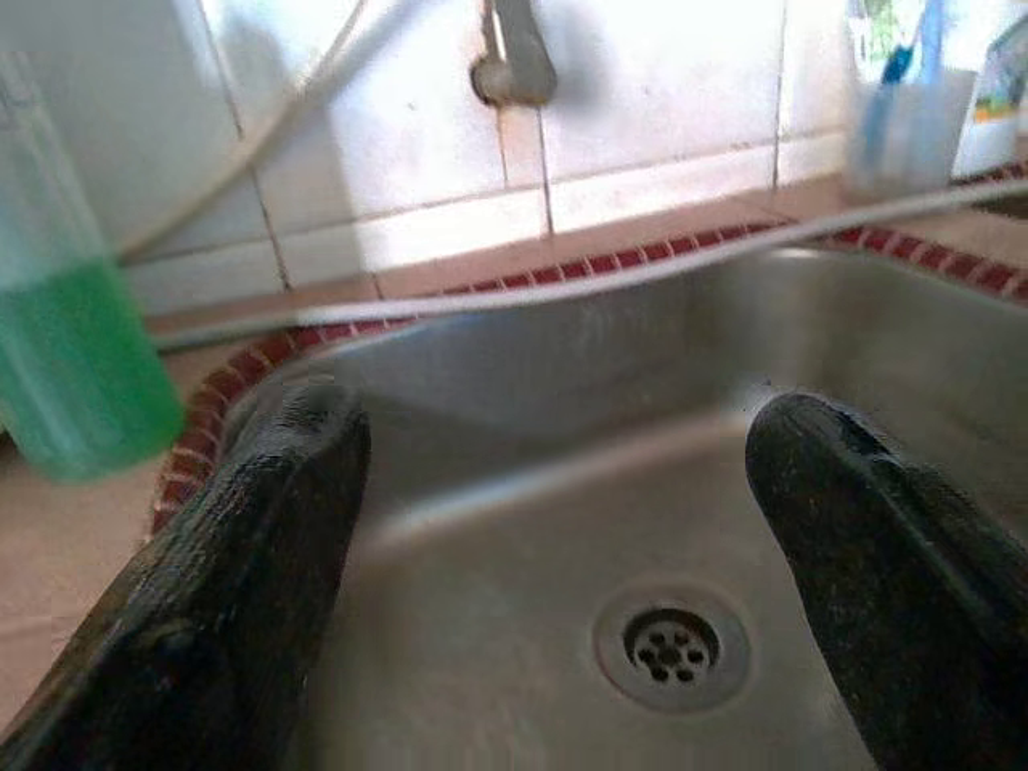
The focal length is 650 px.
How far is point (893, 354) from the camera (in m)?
0.389
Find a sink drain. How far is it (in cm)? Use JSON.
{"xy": [672, 649], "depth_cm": 34.1}
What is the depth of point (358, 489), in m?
0.096
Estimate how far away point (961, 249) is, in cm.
35.6
